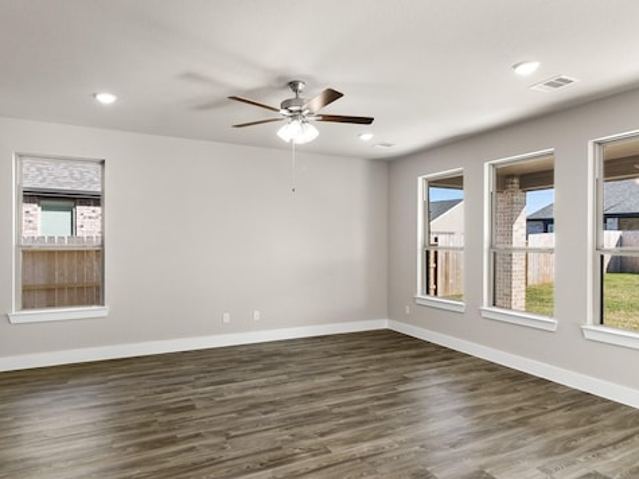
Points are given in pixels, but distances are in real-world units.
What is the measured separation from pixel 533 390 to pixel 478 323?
130 centimetres

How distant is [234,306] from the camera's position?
229 inches

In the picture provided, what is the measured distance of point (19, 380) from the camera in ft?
14.3

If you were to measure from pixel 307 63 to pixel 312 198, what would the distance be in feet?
10.7

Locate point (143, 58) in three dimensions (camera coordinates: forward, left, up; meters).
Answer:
(3.12, 1.24, 1.28)

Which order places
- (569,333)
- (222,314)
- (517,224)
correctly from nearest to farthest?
(569,333) < (517,224) < (222,314)

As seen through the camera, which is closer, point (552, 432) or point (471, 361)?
point (552, 432)

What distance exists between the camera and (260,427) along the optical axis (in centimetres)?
323

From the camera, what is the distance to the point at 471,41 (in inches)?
110

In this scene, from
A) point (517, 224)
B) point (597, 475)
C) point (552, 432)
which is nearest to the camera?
point (597, 475)

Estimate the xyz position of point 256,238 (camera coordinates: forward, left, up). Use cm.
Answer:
(596, 86, 1)

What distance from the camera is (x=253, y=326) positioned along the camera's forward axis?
5943mm

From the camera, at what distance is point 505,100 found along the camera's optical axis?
3899 millimetres

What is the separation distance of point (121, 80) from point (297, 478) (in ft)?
10.5

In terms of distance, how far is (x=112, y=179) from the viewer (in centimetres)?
514

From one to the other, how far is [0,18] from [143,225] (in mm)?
2942

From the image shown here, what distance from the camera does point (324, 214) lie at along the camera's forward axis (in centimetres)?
644

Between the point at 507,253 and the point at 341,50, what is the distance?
325cm

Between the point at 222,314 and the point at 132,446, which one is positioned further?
the point at 222,314

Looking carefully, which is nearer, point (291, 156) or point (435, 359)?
point (435, 359)

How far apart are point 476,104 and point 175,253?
12.6 feet

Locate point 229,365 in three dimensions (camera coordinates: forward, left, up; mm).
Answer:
(4859, 996, -1397)

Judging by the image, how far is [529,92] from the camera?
145 inches
